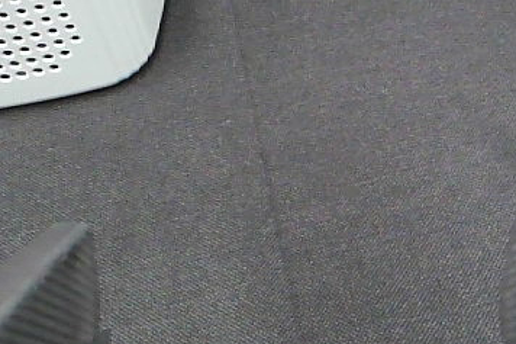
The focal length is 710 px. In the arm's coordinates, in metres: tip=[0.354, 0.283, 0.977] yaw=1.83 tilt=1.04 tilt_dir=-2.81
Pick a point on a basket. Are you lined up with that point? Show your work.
Basket: at (57, 13)
Where the gripper would land if lowered vertically: below the image
Offset right in the image ≈ -0.159 m
Offset up in the image ≈ 0.244 m
Image right, in the arm's axes = (cos(yaw), sin(yaw)) = (cos(1.83), sin(1.83)) = (-0.256, 0.967)
Image up, in the arm's axes = (-sin(yaw), cos(yaw)) = (-0.967, -0.256)
Move = offset right × image right + offset up × image up = -0.159 × (-0.256, 0.967) + 0.244 × (-0.967, -0.256) = (-0.195, -0.216) m
New position = tip + move = (0.354, 0.283) + (-0.195, -0.216) = (0.159, 0.067) m
Distance to move = √((-0.195)² + (-0.216)²) = 0.291 m
Lined up (within 0.02 m)? 0.291 ≥ 0.02, so no
